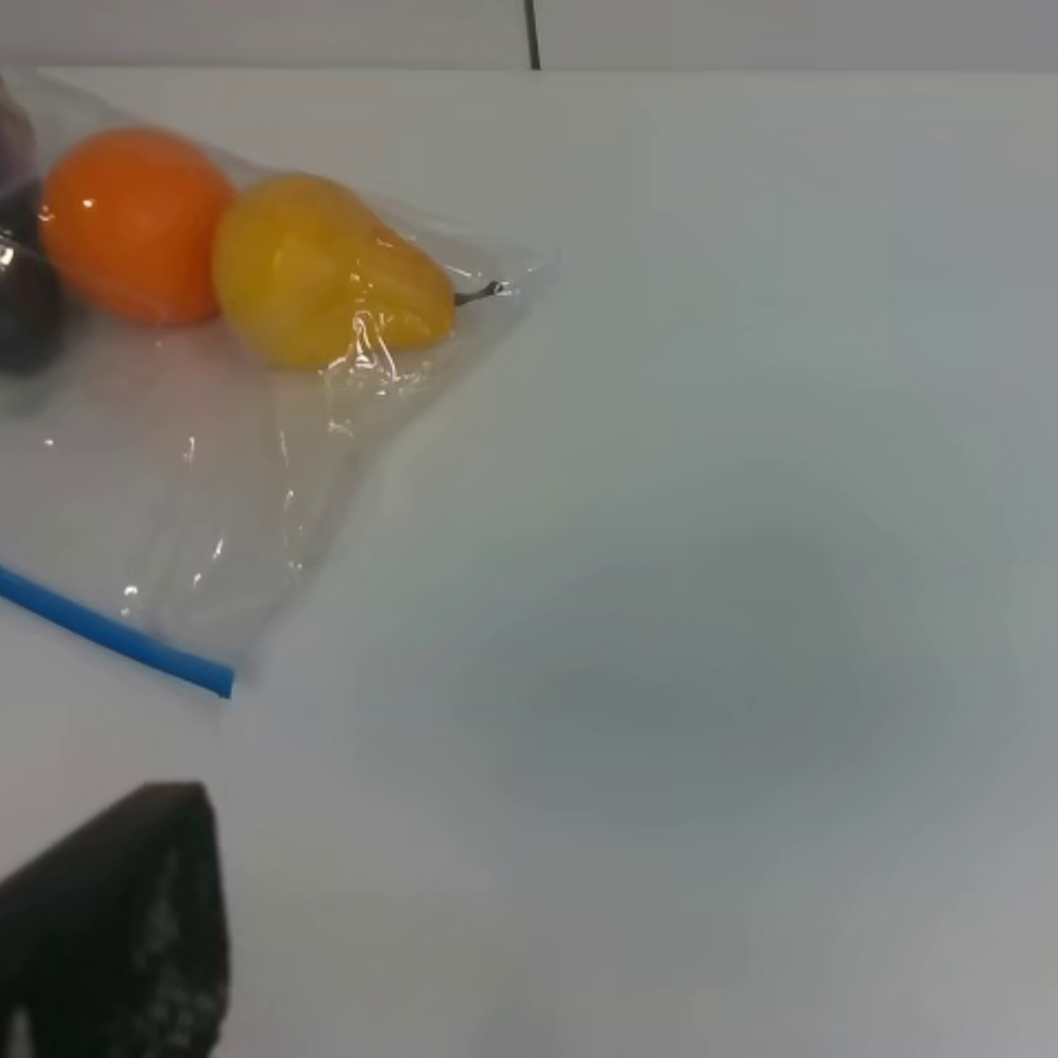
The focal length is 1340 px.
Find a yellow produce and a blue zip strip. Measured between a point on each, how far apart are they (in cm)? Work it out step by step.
Yellow produce: at (322, 285), depth ≈ 49.0 cm
Blue zip strip: at (126, 640), depth ≈ 45.7 cm
Offset in the image plane ≈ 13.9 cm
Depth offset = 49.0 − 45.7 = 3.3 cm
Total distance = √(offset in the image plane² + depth offset²) = √(13.9² + 3.3²) = 14.3 cm
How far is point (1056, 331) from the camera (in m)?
0.547
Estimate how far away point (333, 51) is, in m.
0.689
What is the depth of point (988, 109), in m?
0.649
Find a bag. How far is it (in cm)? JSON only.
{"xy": [203, 331], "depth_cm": 55.8}
